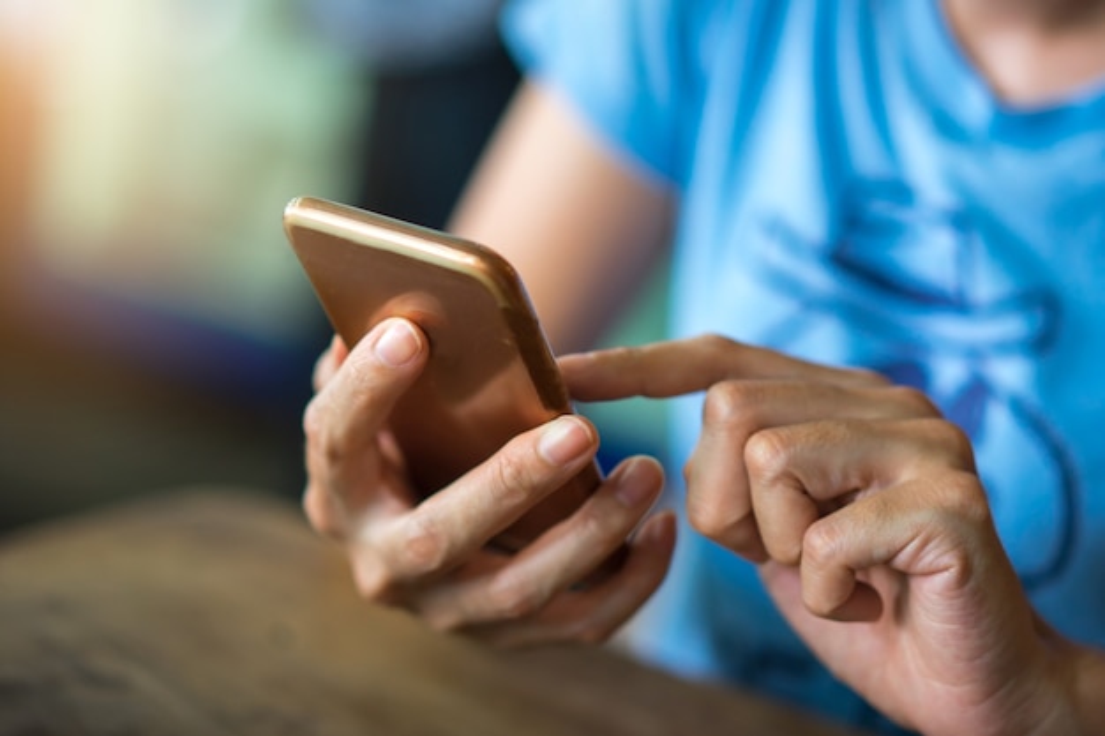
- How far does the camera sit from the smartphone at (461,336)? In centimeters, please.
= 47.0
